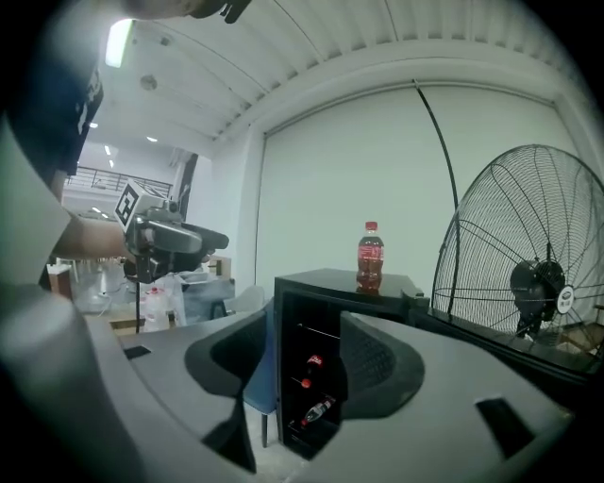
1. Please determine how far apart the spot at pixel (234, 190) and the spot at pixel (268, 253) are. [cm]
It's about 79 centimetres.
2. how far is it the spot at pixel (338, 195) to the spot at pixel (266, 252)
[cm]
Just about 84 centimetres.
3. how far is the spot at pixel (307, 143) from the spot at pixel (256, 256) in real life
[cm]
Just about 121 centimetres.
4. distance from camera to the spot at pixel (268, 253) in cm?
134 centimetres, roughly.
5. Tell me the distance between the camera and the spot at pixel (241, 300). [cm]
Somewhere near 115 centimetres.
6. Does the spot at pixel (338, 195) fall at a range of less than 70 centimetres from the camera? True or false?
false
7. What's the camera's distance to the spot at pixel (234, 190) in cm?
It's roughly 140 centimetres from the lens.
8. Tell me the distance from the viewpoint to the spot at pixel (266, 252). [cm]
The depth is 136 centimetres.
